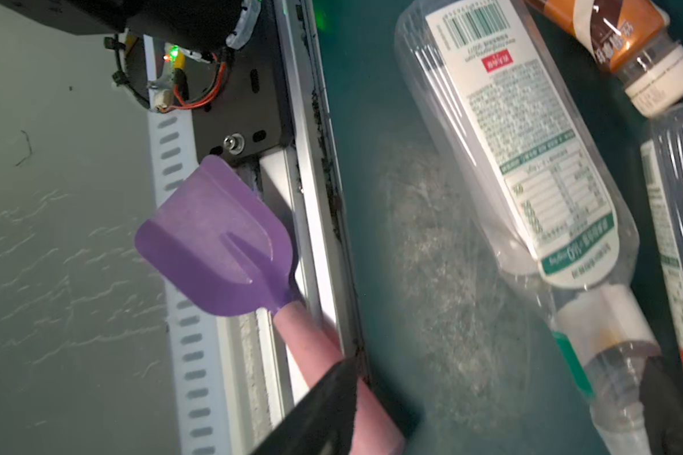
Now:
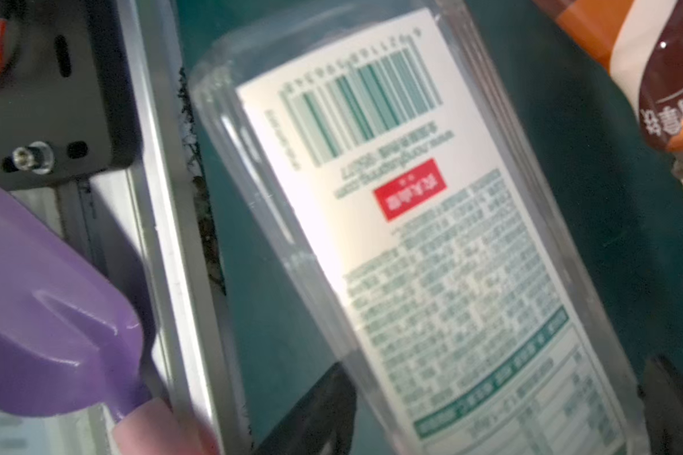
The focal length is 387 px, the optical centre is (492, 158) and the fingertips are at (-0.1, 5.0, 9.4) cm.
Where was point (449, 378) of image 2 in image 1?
[516, 144]
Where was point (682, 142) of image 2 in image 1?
[616, 62]
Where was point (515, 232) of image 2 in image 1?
[546, 88]
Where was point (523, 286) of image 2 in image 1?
[551, 113]
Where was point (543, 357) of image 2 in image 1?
[562, 147]
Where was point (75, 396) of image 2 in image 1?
[246, 302]
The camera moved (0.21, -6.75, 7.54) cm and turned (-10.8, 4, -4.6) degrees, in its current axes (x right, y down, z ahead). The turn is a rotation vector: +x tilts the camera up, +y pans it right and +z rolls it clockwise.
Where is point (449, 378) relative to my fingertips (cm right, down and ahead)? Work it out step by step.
In image 1: (516, 144)
Lens distortion: small
Without the rotation = (516, 144) rotated by (10.8, -4, 4.6) degrees = (493, 71)
Disparity in y = 71 − 378 = -307 px
Pixels from centre = 71 − 158 = -87 px
Depth = (focal length × move down − pixels from centre × move ahead) / disparity = (387 × (-6.75) − (-87) × 7.54) / (-307) = (-2612.25 − (-655.98)) / (-307) = -1956.27 / (-307) = 6.4 cm
Right of the camera ≈ -0.7 cm
Down from the camera ≈ 3.4 cm
From the fingertips = (right, down, depth) − fingertips = (-0.7, 3.4, 6.4) − (-0.1, 5.0, 9.4) = (-0.6, -1.6, -3.0) cm
Would the fingertips close on that exact spot? no
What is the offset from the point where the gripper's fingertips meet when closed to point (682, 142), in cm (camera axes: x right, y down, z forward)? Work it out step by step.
In image 1: (616, 62)
Lens distortion: small
Without the rotation = (616, 62) rotated by (10.8, -4, 4.6) degrees = (604, -7)
Disparity in y = -7 − 142 = -149 px
Pixels from centre = -7 − 158 = -165 px
Depth = (focal length × move down − pixels from centre × move ahead) / disparity = (387 × (-6.75) − (-165) × 7.54) / (-149) = (-2612.25 − (-1244.1)) / (-149) = -1368.15 / (-149) = 9.2 cm
Right of the camera = (x − centre x) × depth / focal length = (682 − 492) × 9.2 / 387 = 4.5 cm
Down from the camera = (y − centre y) × depth / focal length = (142 − 158) × 9.2 / 387 = -0.4 cm
From the fingertips = (right, down, depth) − fingertips = (4.5, -0.4, 9.2) − (-0.1, 5.0, 9.4) = (4.6, -5.4, -0.2) cm
Would the fingertips close on that exact spot? no
